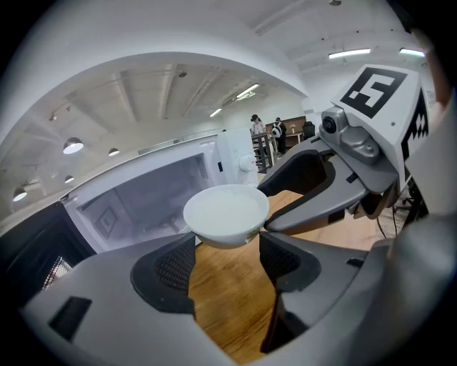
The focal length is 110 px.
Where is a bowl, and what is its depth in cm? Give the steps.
Position in the image: (227, 213)
Opposite edges: (183, 216), (267, 216)
Size in pixels = 267 - 183 = 84 px
Real size ≈ 8.2 cm
Distance = focal length × real size / size in pixels = 110 × 8.2 / 84 = 10.7 cm
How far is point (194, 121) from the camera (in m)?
4.947
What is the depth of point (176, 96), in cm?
307.6
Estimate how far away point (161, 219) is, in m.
0.322
